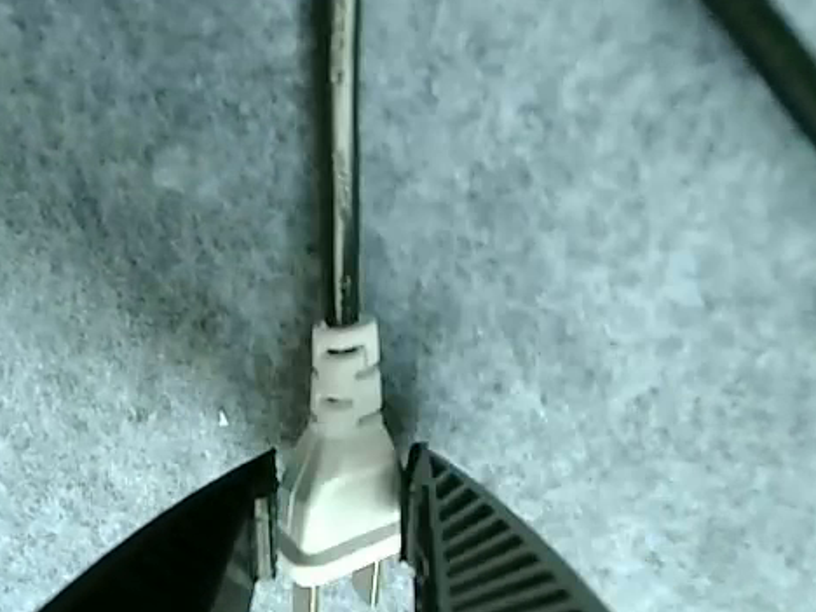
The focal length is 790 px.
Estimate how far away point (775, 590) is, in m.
0.12
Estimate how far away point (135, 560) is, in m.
0.10
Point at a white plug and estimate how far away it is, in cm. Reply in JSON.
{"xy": [339, 523], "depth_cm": 12.2}
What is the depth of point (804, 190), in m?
0.09
